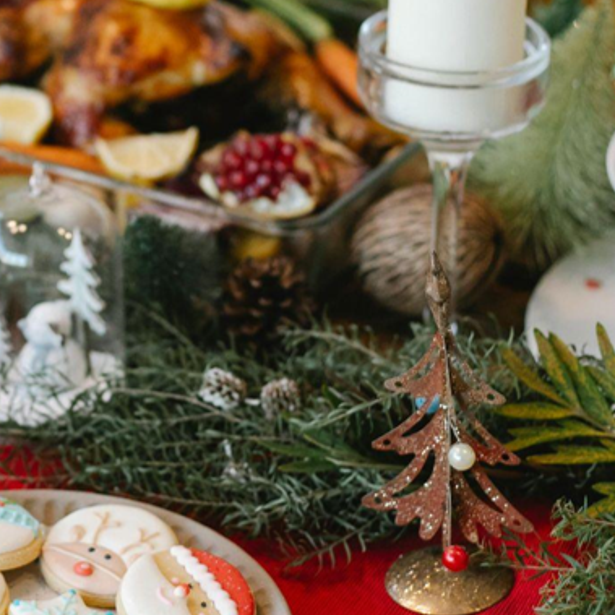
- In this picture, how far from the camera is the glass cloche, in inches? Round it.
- ~44 inches
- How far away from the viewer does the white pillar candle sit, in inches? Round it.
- ~39 inches
